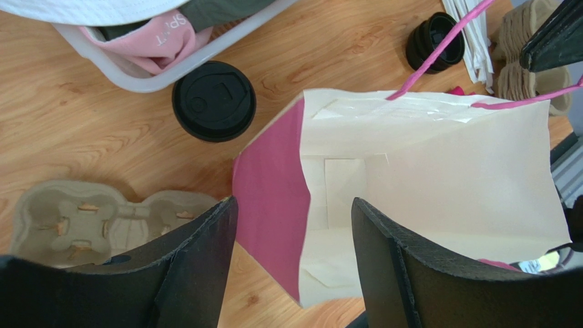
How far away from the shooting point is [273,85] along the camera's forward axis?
440 mm

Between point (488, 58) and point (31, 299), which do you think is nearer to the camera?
point (31, 299)

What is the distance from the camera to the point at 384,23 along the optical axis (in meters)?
0.52

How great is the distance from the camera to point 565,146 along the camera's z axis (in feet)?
2.14

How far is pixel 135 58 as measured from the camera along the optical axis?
30.6cm

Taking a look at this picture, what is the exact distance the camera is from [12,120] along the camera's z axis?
1.101ft

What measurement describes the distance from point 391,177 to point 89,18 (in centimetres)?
35.3

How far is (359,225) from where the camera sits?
0.410ft

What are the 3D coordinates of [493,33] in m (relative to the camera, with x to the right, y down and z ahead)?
(0.399, -0.270, 0.591)

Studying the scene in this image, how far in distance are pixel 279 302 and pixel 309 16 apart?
0.44 metres

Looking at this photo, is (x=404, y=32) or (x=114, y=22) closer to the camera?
(x=114, y=22)

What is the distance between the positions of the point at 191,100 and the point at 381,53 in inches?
13.87

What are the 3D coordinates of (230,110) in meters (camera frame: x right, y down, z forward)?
(-0.068, -0.059, 0.311)

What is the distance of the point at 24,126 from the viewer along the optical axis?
338 millimetres

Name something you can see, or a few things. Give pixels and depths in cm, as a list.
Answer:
- takeout coffee (213, 100): 30.7 cm
- white basket (130, 75): 28.5 cm
- paper bag (424, 192): 32.1 cm

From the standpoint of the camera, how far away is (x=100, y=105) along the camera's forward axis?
1.198 feet

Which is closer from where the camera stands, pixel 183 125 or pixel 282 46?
pixel 183 125

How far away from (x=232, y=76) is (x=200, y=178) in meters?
0.15
